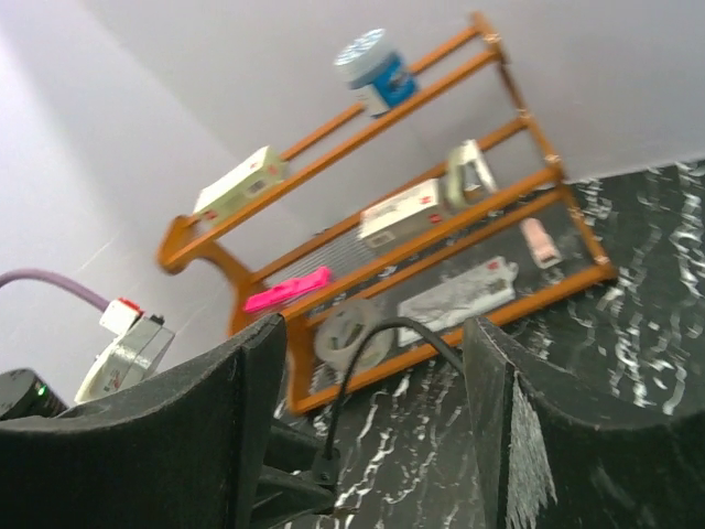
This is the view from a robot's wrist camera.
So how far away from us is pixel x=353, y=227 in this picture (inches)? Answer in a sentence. The distance from the camera to pixel x=353, y=227 is 27.4 in.
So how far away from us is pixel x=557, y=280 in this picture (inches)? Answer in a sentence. The distance from the camera to pixel x=557, y=280 is 23.7 in.
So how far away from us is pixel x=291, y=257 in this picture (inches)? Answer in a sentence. The distance from the camera to pixel x=291, y=257 is 29.4 in.
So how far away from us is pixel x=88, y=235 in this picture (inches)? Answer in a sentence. The distance from the camera to pixel x=88, y=235 is 31.7 in.
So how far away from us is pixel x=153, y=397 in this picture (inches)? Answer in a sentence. The distance from the camera to pixel x=153, y=397 is 3.4 in.
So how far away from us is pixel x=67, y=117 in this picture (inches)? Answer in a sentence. The distance from the camera to pixel x=67, y=117 is 31.6 in.
